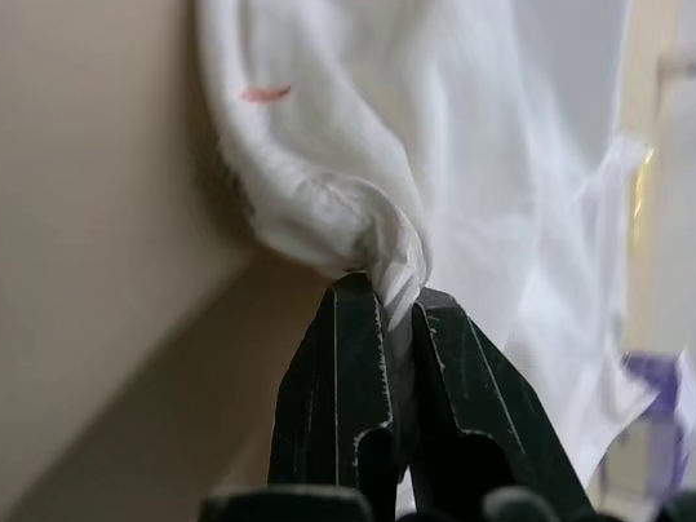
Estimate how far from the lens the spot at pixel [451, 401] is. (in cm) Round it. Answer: 6 centimeters.
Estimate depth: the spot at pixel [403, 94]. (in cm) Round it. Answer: 11 centimeters.
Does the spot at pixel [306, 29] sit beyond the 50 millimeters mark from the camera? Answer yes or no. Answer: Yes.
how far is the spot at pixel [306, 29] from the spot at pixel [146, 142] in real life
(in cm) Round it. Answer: 4 centimeters.
